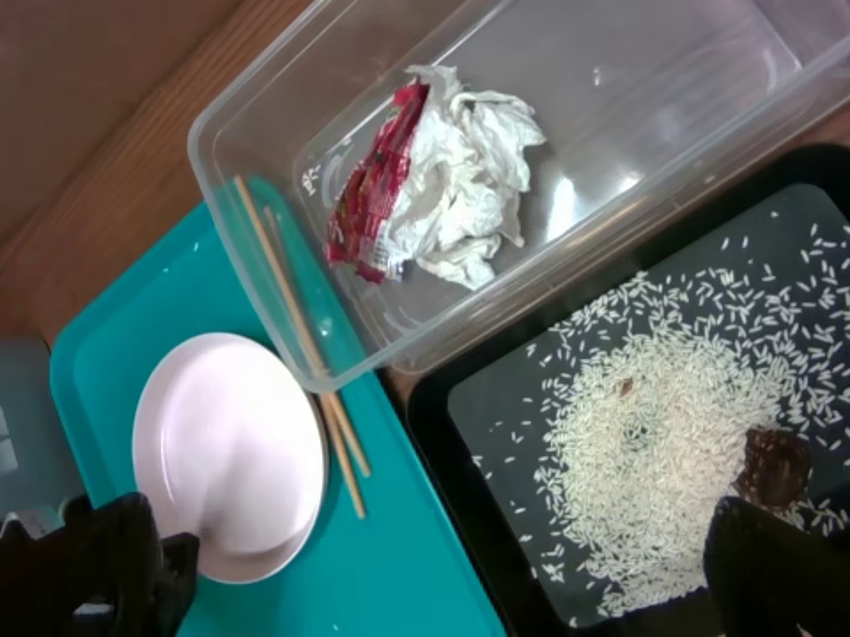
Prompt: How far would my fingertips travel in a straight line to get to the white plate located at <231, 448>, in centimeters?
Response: The fingertips are 39.2 cm from the white plate located at <231, 448>.

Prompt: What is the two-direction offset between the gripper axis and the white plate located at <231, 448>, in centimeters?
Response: The in-plane displacement from the gripper axis to the white plate located at <231, 448> amounts to 15.6 cm left and 20.9 cm down.

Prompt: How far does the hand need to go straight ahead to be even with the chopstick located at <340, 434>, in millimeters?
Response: Looks like 265 mm.

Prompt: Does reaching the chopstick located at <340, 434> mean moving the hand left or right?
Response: It's left for the chopstick located at <340, 434>.

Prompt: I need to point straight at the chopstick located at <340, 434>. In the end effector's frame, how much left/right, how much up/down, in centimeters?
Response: To center the chopstick located at <340, 434> on the tool axis, the gripper moves 6.4 cm left and 17.5 cm down.

